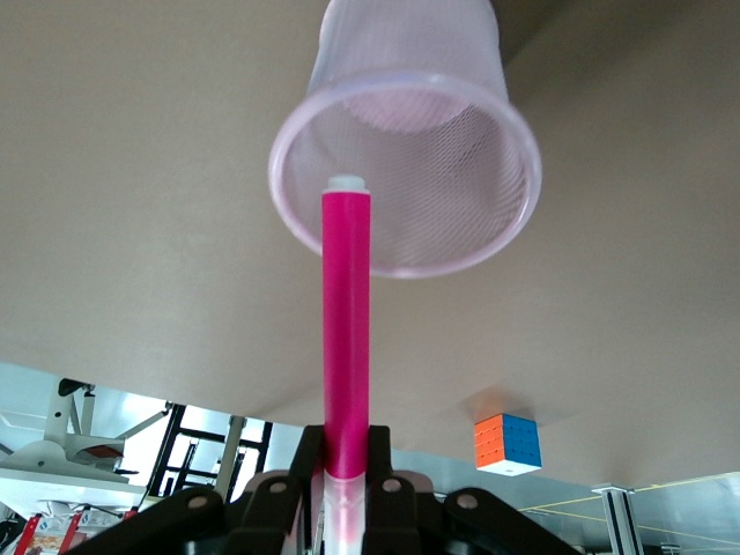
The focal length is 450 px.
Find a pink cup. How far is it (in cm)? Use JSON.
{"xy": [407, 139], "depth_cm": 22.1}
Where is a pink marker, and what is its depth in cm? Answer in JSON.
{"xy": [346, 335], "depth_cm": 13.6}
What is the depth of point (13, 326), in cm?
45.6
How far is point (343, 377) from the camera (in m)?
0.14
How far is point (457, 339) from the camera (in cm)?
42.0
